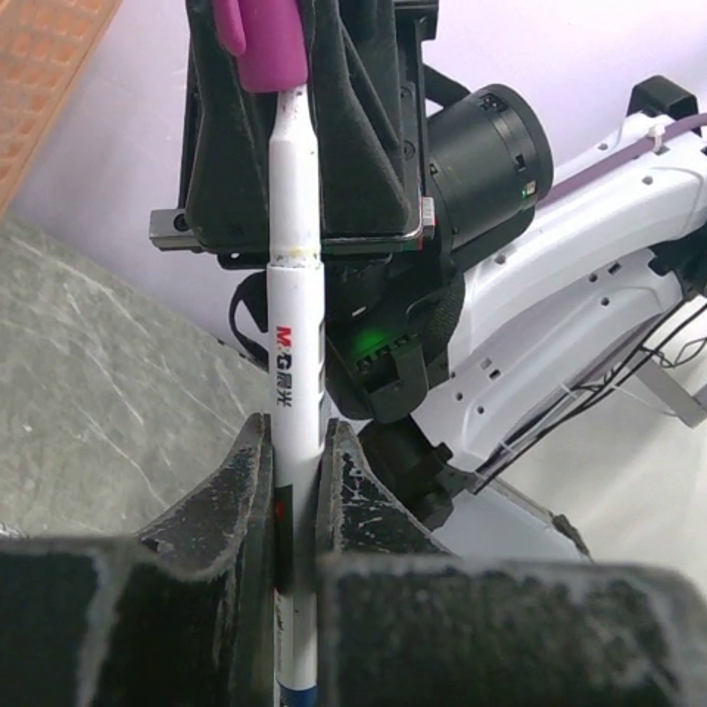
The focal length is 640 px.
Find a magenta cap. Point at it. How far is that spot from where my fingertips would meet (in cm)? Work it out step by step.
Where the fingertips would meet: pixel (309, 432), depth ≈ 14.9 cm
Magenta cap: pixel (261, 36), depth ≈ 9.7 cm
Forward = object depth - fingertip depth = 9.7 - 14.9 = -5.2 cm
Right of the fingertips ≈ -0.5 cm
Down from the fingertips ≈ -6.7 cm
Total distance = √(forward² + right² + down²) = √((-5.2)² + (-0.5)² + (-6.7)²) = 8.5 cm
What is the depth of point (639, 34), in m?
0.660
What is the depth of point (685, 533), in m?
1.294
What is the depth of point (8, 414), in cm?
42.5
